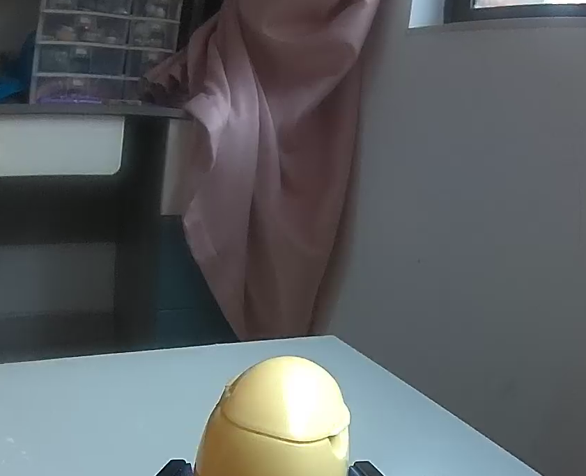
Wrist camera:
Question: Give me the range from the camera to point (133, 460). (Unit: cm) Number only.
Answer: 31.6

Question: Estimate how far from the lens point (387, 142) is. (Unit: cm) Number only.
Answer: 117.4

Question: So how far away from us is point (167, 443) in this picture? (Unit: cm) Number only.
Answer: 34.1

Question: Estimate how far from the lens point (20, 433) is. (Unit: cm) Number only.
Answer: 32.1

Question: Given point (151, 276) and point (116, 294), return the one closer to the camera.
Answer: point (151, 276)

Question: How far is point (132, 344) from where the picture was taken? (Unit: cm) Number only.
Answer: 141.3

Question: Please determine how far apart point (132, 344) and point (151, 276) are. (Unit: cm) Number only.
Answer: 28.7

